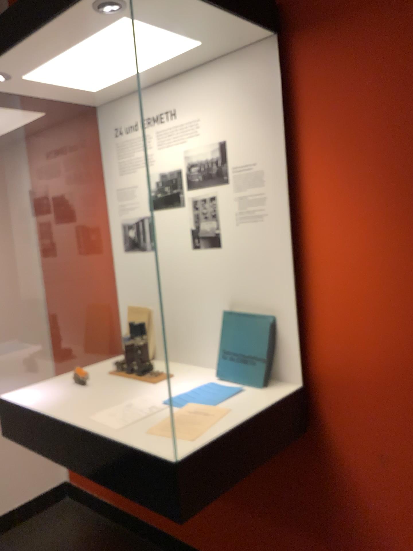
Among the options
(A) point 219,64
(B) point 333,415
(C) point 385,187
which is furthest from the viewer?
(A) point 219,64

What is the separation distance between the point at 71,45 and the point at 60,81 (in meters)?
1.11

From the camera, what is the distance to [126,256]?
6.63 feet

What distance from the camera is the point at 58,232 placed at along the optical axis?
2352 millimetres

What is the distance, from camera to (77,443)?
4.38 ft

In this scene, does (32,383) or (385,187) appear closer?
(385,187)

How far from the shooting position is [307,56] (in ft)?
4.48

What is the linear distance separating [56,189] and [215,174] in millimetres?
909

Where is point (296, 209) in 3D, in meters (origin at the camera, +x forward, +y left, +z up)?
(1.45, -0.28, 0.19)

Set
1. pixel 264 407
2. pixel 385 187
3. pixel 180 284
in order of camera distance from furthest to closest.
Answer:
1. pixel 180 284
2. pixel 264 407
3. pixel 385 187

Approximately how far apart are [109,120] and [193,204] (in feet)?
1.93

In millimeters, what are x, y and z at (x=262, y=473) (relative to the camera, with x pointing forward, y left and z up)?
(1659, -203, -726)

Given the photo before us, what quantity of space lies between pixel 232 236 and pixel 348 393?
24.8 inches

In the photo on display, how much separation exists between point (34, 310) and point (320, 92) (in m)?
1.82

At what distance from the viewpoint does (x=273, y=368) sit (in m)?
1.54

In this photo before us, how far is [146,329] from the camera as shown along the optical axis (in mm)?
1937

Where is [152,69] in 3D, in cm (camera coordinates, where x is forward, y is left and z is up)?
(166, 19, 71)

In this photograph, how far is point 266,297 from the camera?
60.6 inches

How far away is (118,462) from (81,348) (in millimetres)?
1253

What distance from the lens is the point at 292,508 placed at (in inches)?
62.7

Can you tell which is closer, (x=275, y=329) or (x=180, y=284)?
(x=275, y=329)

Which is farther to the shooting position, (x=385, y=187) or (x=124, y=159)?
(x=124, y=159)

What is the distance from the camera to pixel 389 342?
1.30 meters
